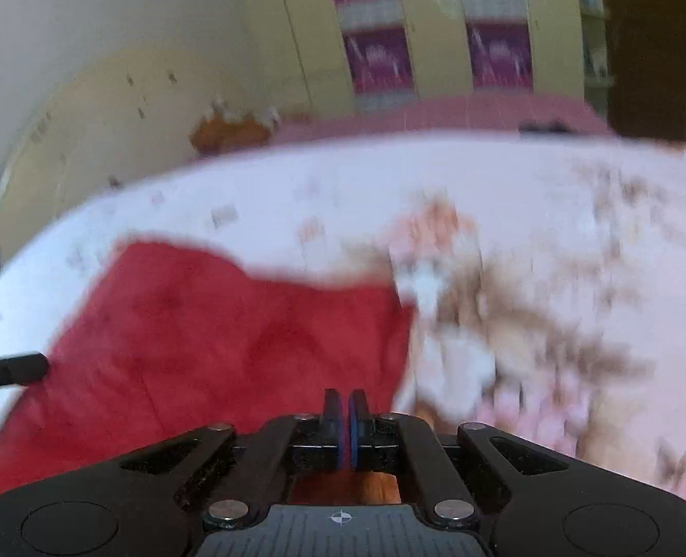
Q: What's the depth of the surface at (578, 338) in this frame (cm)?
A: 21.5 cm
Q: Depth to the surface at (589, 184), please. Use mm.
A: 370 mm
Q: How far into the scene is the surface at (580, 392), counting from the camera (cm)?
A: 18.4 cm
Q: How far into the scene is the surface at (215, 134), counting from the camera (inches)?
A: 68.5 in
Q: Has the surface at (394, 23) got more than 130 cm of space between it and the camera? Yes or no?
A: yes
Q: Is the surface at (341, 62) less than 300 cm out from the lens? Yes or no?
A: yes
